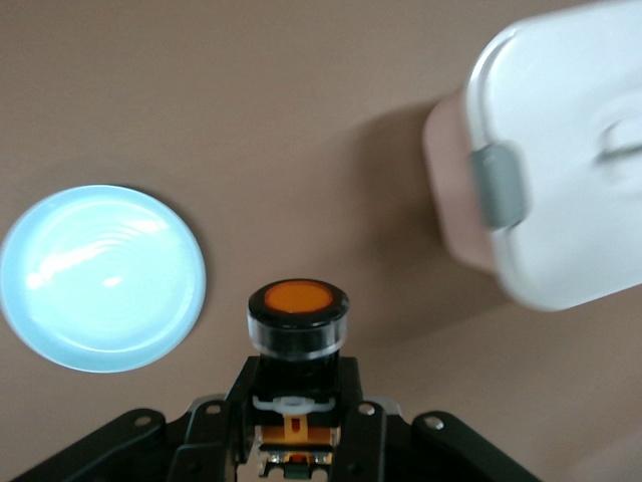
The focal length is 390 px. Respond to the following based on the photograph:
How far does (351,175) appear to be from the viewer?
0.433 m

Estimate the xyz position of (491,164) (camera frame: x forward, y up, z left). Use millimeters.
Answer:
(297, 62, -128)

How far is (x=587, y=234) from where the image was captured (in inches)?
12.76

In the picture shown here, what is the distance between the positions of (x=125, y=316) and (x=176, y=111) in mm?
215

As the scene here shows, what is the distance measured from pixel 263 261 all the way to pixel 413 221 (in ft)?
0.586

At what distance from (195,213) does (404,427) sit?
0.341 m

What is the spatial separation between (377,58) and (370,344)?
0.324m

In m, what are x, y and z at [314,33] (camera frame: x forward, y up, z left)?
(0.412, 0.225, 0.010)

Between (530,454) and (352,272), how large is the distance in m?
0.353

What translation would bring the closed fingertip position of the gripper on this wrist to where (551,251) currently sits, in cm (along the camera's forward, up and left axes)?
(15.2, 5.7, -19.6)

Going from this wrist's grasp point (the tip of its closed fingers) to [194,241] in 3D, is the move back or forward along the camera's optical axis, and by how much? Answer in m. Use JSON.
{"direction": "forward", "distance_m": 0.229}

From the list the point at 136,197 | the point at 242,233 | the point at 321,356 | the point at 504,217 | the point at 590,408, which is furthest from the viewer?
the point at 590,408

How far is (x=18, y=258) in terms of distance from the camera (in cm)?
36.7

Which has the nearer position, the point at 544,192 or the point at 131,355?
the point at 544,192

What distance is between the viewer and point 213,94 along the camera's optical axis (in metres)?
0.398

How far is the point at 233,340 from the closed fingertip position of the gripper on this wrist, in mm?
278

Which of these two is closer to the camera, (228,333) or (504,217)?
(504,217)

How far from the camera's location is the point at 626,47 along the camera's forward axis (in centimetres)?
31.5

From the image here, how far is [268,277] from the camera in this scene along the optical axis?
42.6cm

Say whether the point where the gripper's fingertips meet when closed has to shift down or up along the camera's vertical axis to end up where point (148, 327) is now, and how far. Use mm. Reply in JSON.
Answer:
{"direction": "down", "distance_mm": 23}

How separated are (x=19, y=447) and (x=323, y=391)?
17.18 inches

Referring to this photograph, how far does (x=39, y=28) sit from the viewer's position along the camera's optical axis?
0.364m

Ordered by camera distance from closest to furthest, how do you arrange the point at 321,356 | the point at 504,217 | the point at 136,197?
the point at 321,356 < the point at 504,217 < the point at 136,197

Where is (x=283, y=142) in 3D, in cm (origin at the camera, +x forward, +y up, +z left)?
(41.6, 11.0, 4.4)

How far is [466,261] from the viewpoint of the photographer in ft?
1.417

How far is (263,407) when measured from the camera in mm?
128

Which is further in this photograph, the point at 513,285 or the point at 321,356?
the point at 513,285
